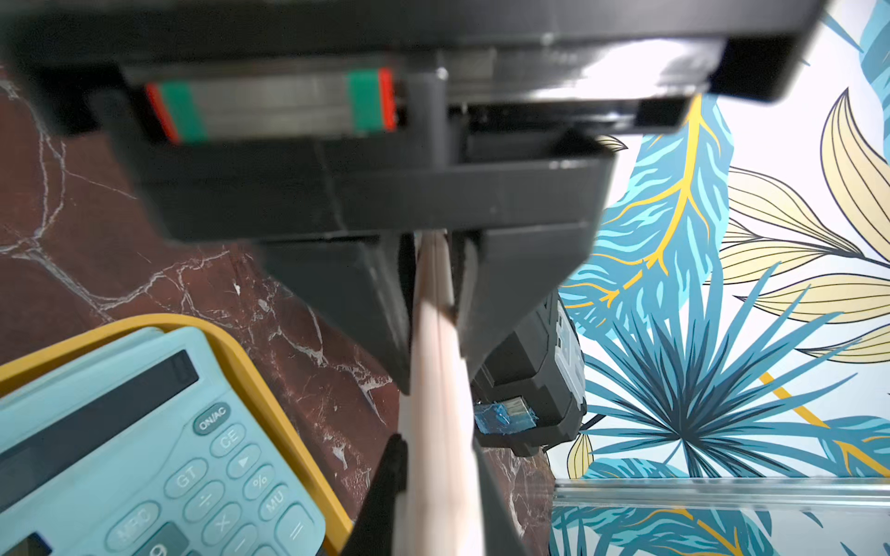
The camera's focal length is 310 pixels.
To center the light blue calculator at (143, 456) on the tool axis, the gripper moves 0.137 m left and 0.048 m down.
